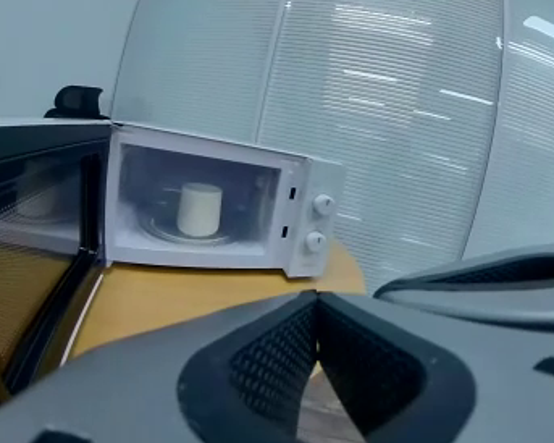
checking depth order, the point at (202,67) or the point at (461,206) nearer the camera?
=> the point at (461,206)
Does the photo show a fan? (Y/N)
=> N
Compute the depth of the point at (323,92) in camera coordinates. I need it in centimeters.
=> 100.9 cm
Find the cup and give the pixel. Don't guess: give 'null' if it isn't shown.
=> (197,209)
